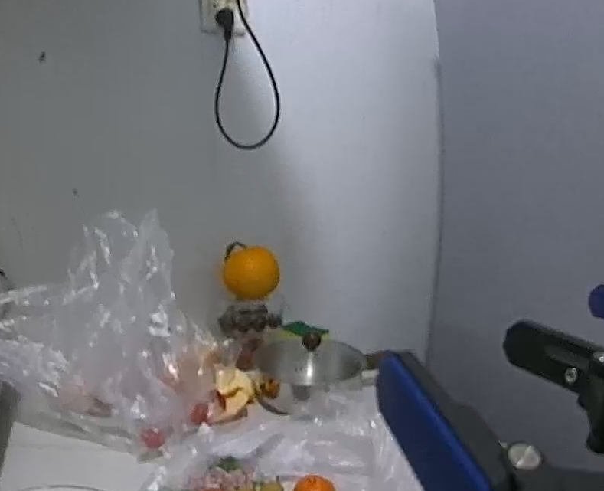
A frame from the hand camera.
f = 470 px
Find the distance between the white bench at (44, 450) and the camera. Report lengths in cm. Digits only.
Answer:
47.0
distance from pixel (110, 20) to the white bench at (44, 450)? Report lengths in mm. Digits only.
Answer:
699
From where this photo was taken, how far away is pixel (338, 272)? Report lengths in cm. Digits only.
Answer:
101.6
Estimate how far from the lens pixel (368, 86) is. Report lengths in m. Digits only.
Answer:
0.994
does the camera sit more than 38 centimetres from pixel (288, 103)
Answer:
Yes.
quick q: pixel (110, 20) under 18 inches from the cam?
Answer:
No.
